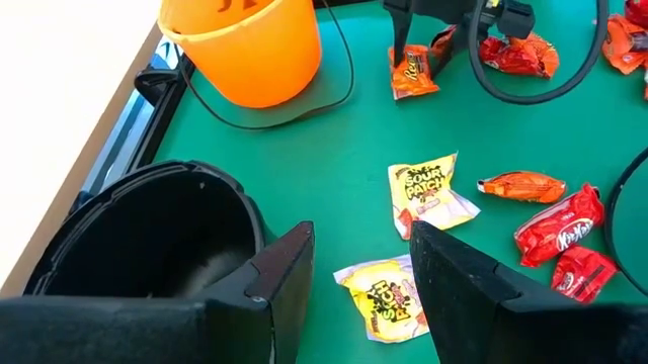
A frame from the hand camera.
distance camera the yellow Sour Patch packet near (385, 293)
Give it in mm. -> About 269 mm.
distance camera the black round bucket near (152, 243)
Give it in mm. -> About 288 mm.
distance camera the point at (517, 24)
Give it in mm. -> About 307 mm.
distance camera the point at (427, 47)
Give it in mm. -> About 407 mm.
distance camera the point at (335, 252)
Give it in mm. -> About 317 mm.
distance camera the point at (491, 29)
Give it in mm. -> About 403 mm.
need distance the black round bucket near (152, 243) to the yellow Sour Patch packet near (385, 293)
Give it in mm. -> About 206 mm.
